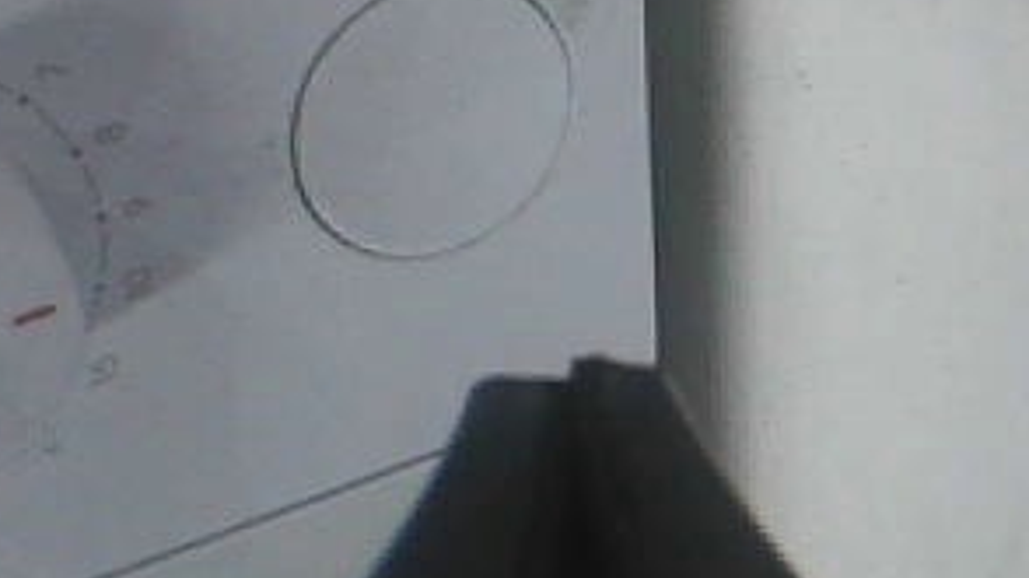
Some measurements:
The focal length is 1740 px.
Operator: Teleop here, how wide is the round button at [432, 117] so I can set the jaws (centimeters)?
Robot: 3.5
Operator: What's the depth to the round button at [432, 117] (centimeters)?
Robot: 20.5
